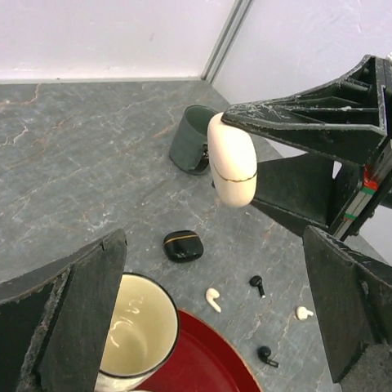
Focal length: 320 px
Aligning the TCP with the black oval case at (183, 245) requires a shift to the left.
The z-distance from the camera to the black oval case at (183, 245) is 423 millimeters.
